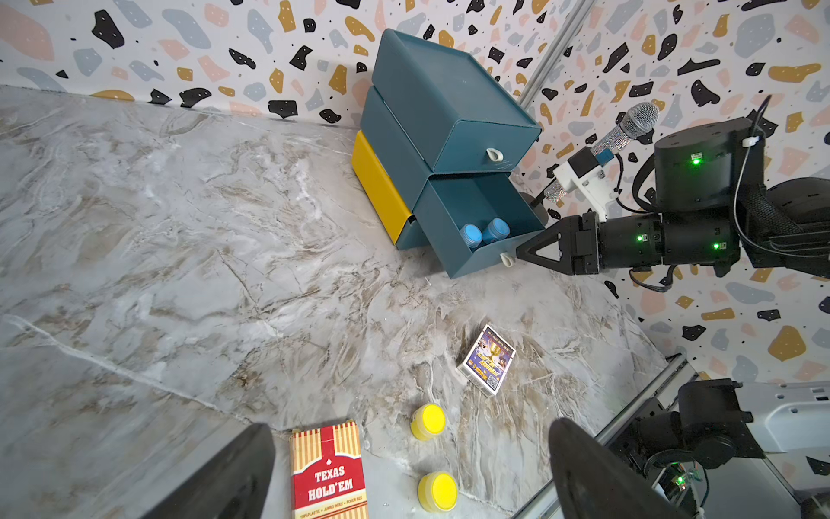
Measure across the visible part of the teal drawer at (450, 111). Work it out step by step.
Physical size ≈ 25.3 cm
Endpoints: (381, 41), (508, 170)
Apparent size = √((508 - 381)² + (170 - 41)²) = 181 px
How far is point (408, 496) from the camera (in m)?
0.31
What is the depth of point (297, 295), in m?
0.38
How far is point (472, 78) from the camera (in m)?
0.43
